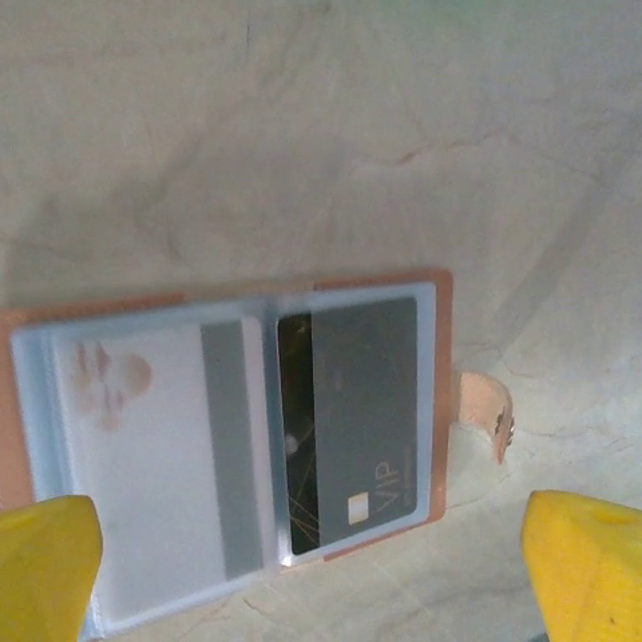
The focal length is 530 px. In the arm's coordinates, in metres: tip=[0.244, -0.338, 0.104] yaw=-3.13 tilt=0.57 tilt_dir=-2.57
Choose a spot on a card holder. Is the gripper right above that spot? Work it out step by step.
Card holder: at (249, 431)
Going straight down, the gripper lands at: (192, 409)
Gap right in the image: about 0.017 m
Gap up in the image: about -0.010 m
Image right, in the arm's axes = (cos(yaw), sin(yaw)) = (cos(-3.13), sin(-3.13)) = (-1.000, -0.012)
Image up, in the arm's axes = (-sin(yaw), cos(yaw)) = (0.012, -1.000)
Move = gap right * image right + gap up * image up = 0.017 * (-1.000, -0.012) + (-0.010) * (0.012, -1.000) = (-0.017, 0.010) m
Goal = tip + move = (0.244, -0.338) + (-0.017, 0.010) = (0.227, -0.328) m
Distance to move = sqrt((-0.017)^2 + 0.010^2) = 0.01972 m
Lined up (within 0.02 m)? 0.01972 < 0.02, so yes
